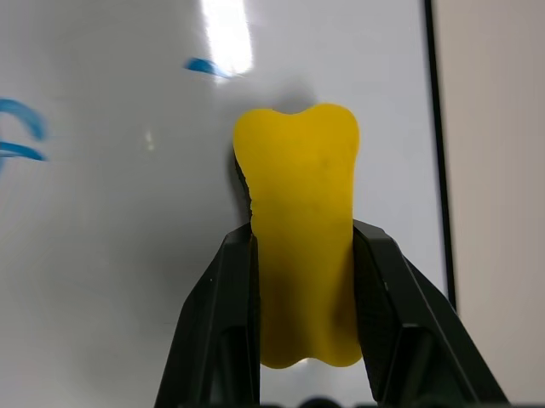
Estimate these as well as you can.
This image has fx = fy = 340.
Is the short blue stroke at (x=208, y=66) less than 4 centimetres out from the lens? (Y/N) N
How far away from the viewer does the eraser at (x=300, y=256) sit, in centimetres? 8 centimetres
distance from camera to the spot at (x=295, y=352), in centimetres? 9 centimetres
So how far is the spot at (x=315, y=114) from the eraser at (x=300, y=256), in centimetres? 4 centimetres
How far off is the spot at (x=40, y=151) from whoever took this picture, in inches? 4 inches
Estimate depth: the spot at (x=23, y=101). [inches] 3 inches
